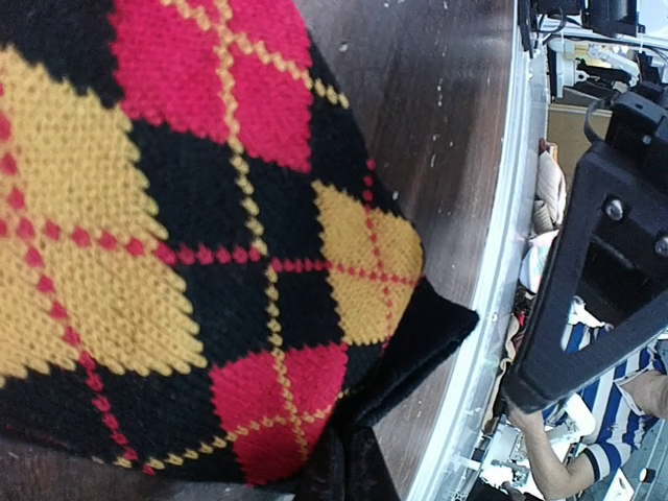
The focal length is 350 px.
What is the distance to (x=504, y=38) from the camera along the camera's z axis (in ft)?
0.740

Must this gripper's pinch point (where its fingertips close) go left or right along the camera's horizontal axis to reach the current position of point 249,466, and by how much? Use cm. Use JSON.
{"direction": "left", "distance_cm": 2.0}

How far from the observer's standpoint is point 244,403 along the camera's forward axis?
5.7 centimetres

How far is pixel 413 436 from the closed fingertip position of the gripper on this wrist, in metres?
0.112

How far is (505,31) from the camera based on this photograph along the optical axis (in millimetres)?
231

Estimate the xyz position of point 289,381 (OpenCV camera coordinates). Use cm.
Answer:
(-1.0, 2.3, 6.5)

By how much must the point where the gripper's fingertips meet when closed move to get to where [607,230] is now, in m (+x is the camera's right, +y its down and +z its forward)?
(0.089, -0.064, 0.003)

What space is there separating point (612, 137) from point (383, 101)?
0.089 meters

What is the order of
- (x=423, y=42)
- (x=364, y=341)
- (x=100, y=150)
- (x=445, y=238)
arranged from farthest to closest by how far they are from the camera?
(x=445, y=238)
(x=423, y=42)
(x=364, y=341)
(x=100, y=150)

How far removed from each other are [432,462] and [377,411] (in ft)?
0.715

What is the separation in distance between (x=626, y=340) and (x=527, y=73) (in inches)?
14.24

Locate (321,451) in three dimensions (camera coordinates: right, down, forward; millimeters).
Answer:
(-5, 46, 77)

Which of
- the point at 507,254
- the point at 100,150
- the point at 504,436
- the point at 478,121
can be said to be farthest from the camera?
the point at 504,436

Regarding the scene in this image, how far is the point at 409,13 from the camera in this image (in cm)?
9.2

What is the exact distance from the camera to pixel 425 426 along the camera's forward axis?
0.665ft

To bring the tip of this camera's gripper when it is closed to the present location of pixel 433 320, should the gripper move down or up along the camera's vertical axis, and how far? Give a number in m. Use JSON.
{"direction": "up", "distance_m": 0.035}

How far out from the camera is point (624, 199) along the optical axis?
0.089 meters

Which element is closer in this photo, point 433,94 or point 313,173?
point 313,173

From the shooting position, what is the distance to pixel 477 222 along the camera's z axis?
0.206m

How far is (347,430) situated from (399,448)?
0.333ft

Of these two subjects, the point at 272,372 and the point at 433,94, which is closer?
the point at 272,372

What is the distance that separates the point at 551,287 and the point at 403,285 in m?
0.046

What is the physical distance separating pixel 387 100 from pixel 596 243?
0.108 meters

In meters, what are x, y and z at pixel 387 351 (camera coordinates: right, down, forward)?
(0.013, 0.025, 0.096)

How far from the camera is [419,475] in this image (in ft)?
0.762

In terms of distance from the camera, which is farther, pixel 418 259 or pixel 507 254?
pixel 507 254

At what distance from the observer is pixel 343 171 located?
6.8cm
